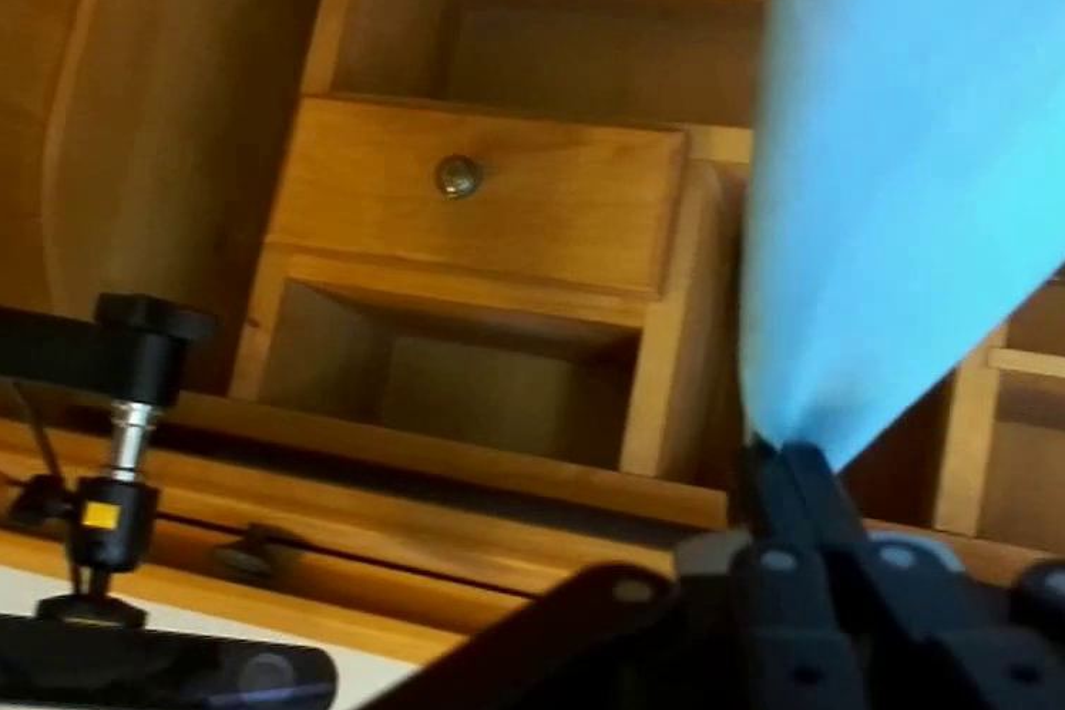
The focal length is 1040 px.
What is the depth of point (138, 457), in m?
0.371
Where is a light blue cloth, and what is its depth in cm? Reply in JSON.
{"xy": [1035, 6], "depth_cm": 14.1}
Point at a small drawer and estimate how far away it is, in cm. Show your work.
Pixel: (528, 198)
Edge pixels: (467, 269), (486, 115)
Size in the image = sqrt((486 - 467)^2 + (269 - 115)^2) = 155 px
Physical size: about 7.6 cm
Depth = focal length * physical size / size in the image = 1040 * 7.6 / 155 = 51.0 cm
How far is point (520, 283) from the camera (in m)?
0.505
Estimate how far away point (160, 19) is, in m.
0.561
